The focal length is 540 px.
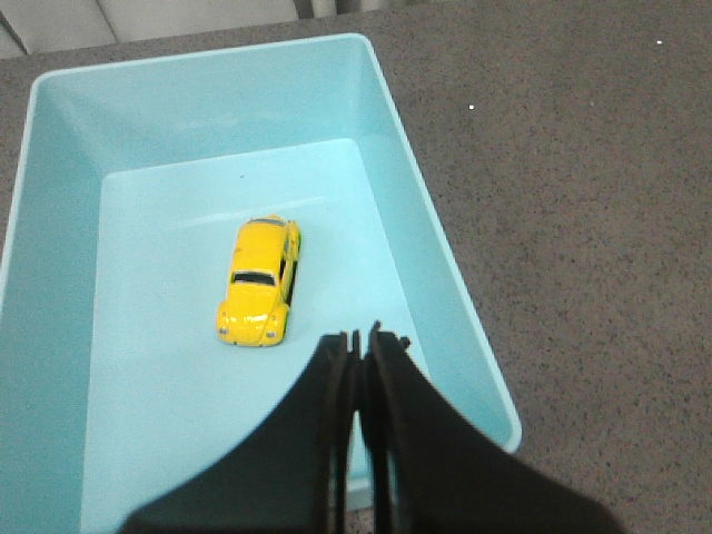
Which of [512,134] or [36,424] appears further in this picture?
[512,134]

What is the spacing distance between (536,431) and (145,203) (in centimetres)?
33.7

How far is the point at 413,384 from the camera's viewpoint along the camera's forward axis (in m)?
0.10

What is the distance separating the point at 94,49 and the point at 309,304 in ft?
1.23

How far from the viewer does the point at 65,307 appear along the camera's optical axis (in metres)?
0.34

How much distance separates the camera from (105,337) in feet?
1.24

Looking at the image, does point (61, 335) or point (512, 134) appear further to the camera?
point (512, 134)

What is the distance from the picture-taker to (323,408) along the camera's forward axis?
0.282 feet

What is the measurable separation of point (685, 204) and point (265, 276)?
0.34 meters

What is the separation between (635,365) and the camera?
369 mm

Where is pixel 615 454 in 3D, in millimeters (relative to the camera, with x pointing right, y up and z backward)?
(158, -129, -336)

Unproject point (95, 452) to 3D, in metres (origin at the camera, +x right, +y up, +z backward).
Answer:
(-0.160, -0.128, -0.335)

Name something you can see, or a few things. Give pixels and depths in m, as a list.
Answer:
- blue box (439,256): 0.307 m
- yellow beetle (258,282): 0.364 m

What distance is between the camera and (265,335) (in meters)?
0.36

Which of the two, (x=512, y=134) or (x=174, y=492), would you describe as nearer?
(x=174, y=492)

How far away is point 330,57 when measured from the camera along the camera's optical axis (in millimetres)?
417

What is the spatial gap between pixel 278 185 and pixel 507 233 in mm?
191

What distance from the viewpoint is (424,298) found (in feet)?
1.15
